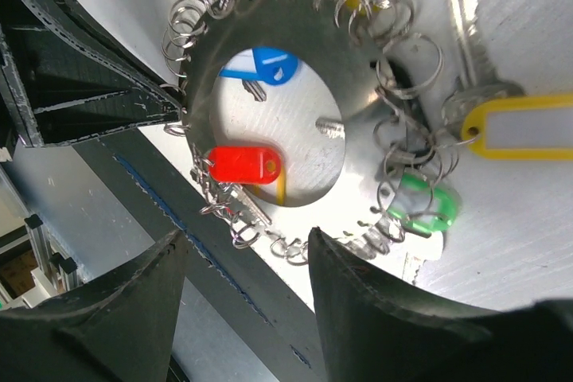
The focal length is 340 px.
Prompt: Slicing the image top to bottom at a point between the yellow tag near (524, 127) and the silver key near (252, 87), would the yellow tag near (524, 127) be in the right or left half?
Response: Right.

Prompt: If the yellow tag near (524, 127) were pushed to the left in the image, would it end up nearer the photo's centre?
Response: Yes.

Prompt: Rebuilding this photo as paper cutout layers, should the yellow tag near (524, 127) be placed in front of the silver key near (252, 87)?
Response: Yes.

